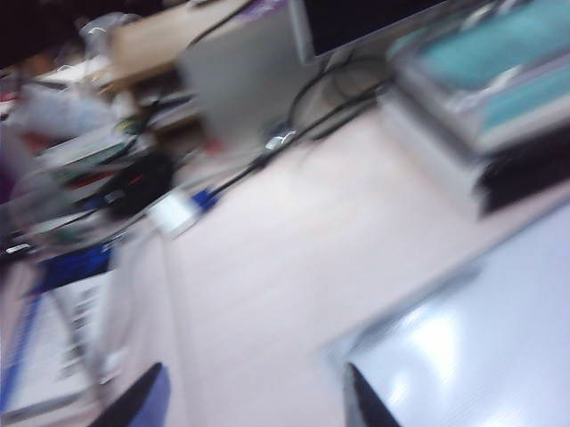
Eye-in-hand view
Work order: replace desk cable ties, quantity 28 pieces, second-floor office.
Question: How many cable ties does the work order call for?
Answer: The work order calls for 28 pieces.

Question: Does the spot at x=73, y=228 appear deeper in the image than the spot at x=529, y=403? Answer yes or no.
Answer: Yes

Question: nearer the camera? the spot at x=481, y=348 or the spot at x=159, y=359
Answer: The spot at x=481, y=348

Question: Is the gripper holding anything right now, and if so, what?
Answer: No, it looks empty.

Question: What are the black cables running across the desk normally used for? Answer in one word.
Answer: Connecting

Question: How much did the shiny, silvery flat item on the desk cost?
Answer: Can't tell from the photo.

